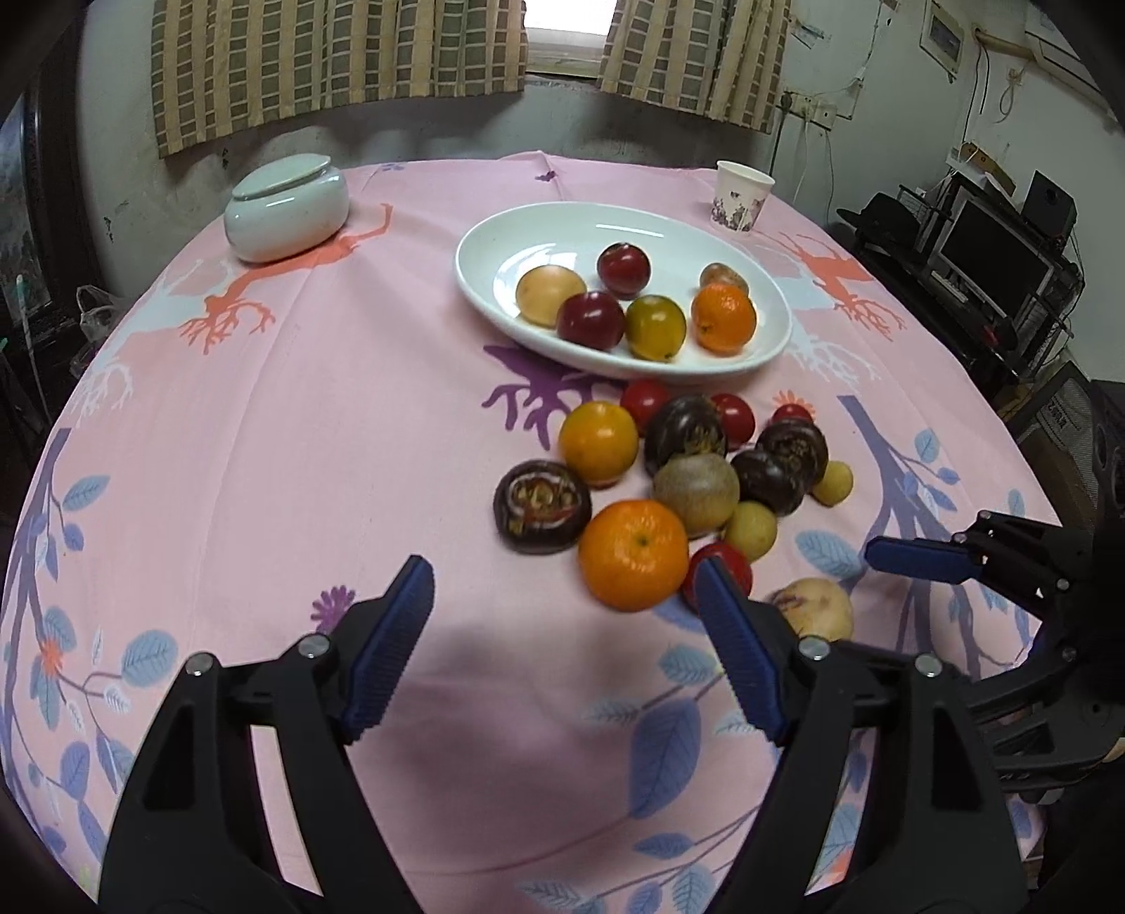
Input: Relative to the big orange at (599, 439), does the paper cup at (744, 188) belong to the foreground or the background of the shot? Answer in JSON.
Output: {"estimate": "the background"}
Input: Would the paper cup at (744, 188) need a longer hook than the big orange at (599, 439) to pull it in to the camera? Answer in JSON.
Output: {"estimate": "yes"}
